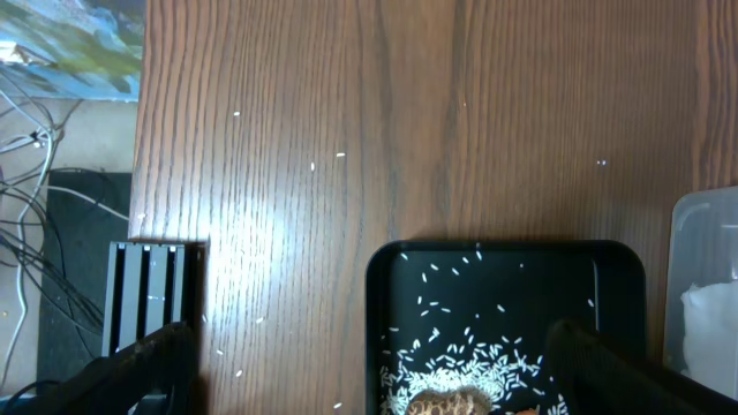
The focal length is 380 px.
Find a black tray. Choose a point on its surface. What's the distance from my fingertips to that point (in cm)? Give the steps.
Where the fingertips would meet: at (367, 341), depth ≈ 9.5 cm
Black tray: at (551, 281), depth ≈ 28.6 cm
Forward = object depth − fingertip depth = 28.6 − 9.5 = 19.1 cm
Right of the fingertips ≈ 13.9 cm
Down from the fingertips ≈ 2.3 cm
Distance = √(forward² + right² + down²) = √(19.1² + 13.9² + 2.3²) = 23.7 cm
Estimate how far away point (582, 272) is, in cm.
28.5
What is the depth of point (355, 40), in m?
0.30
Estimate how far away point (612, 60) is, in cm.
29.4
